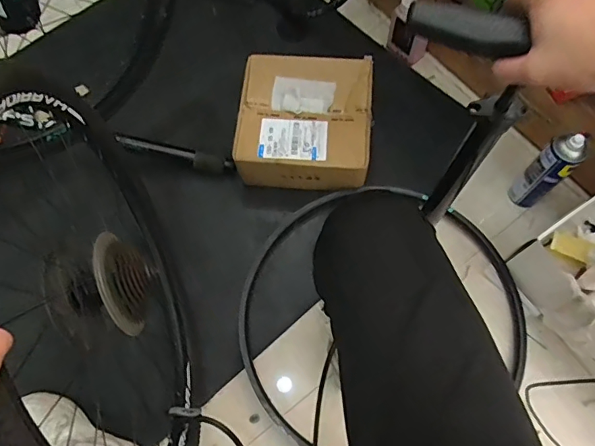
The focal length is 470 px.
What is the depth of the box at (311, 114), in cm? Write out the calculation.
Endpoints: (236, 123), (371, 123)
Actual size ≈ 29.2 cm
Size in pixels = 371 − 236 = 135 px
Depth = focal length × actual size / size in pixels = 470 × 29.2 / 135 = 101.7 cm
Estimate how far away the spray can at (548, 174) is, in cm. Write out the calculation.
Endpoints: (515, 204), (587, 133)
Actual size ≈ 19.7 cm
Size in pixels = √((587 − 515)² + (204 − 133)²) = 101 px
Depth = focal length × actual size / size in pixels = 470 × 19.7 / 101 = 91.7 cm
